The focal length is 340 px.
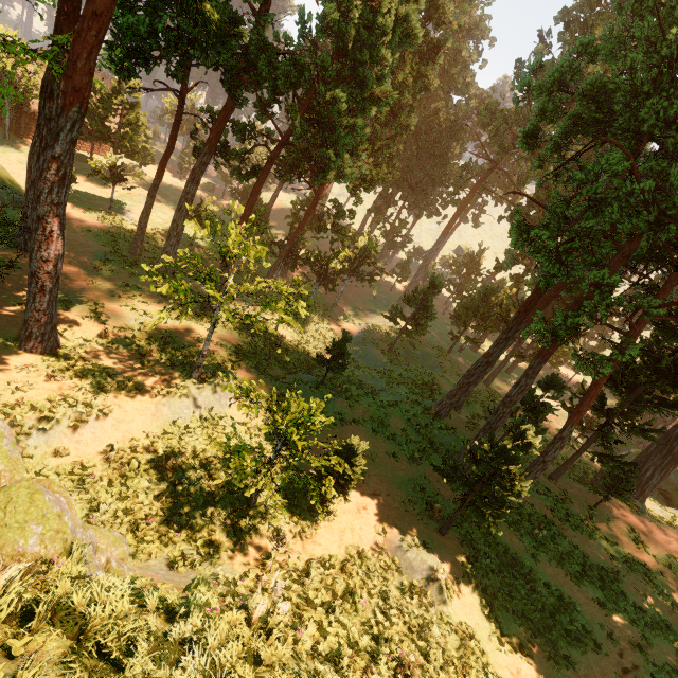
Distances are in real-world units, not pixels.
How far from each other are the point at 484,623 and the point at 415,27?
83.1 ft

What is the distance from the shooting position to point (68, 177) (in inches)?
452

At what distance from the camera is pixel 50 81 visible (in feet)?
52.7

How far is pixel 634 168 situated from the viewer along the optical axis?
13.2 m

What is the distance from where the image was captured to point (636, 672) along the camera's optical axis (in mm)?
12531

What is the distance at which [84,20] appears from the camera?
32.3 ft

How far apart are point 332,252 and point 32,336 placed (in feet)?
81.7

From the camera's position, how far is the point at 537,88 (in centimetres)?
1480

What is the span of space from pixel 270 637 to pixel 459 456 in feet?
52.5

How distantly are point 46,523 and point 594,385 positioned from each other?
1798cm

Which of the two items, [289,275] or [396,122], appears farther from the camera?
[289,275]

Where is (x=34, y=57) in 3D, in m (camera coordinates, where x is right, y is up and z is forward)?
(-10.08, 9.31, 11.22)

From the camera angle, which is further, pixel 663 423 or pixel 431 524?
pixel 663 423

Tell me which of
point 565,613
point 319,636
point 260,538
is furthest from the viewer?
point 565,613

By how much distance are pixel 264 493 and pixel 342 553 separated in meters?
3.59

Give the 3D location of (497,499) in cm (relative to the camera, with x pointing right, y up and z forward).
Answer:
(611, -619, 1307)

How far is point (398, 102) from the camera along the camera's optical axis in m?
31.1

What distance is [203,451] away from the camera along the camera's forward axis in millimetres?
13359

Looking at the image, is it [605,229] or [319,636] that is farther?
[605,229]

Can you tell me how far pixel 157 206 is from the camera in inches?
1528

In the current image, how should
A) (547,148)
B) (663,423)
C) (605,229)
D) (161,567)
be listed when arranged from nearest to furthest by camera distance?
(161,567) < (605,229) < (547,148) < (663,423)

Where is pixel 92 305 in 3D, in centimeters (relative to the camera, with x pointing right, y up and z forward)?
(-1245, 169, 1714)

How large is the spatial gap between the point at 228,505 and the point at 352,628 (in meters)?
5.53
